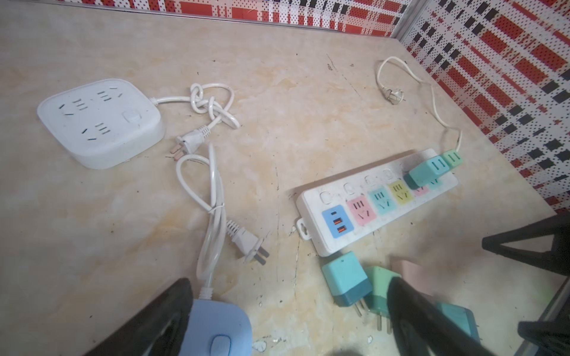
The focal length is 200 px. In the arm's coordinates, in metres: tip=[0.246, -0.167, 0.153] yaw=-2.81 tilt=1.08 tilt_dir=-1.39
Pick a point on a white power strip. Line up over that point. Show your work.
White power strip: at (312, 210)
Going straight down, the gripper lands at: (250, 305)
Gap right in the picture ≈ 0.062 m
Gap up in the picture ≈ 0.095 m
Picture right, in the arm's axes = (cos(yaw), sin(yaw)) = (cos(-2.81), sin(-2.81)) = (-0.946, -0.326)
Picture up, in the arm's axes = (-sin(yaw), cos(yaw)) = (0.326, -0.946)
Move = gap right × picture right + gap up × picture up = 0.062 × (-0.946, -0.326) + 0.095 × (0.326, -0.946) = (-0.028, -0.110) m
Target = tip + move = (0.246, -0.167) + (-0.028, -0.110) = (0.218, -0.277) m
Length of the move = √((-0.028)² + (-0.110)²) = 0.114 m
Lined up already (within 0.02 m)? 0.114 ≥ 0.02, so no
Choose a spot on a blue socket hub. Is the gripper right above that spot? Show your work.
Blue socket hub: at (215, 327)
Going straight down, the gripper lands at: (250, 305)
Gap right in the picture ≈ -0.032 m
Gap up in the picture ≈ -0.015 m
Picture right, in the arm's axes = (cos(yaw), sin(yaw)) = (cos(-2.81), sin(-2.81)) = (-0.946, -0.326)
Picture up, in the arm's axes = (-sin(yaw), cos(yaw)) = (0.326, -0.946)
Move = gap right × picture right + gap up × picture up = -0.032 × (-0.946, -0.326) + (-0.015) × (0.326, -0.946) = (0.025, 0.025) m
Target = tip + move = (0.246, -0.167) + (0.025, 0.025) = (0.271, -0.142) m
Length of the move = √(0.025² + 0.025²) = 0.035 m
Lined up (within 0.02 m)? 0.035 ≥ 0.02, so no
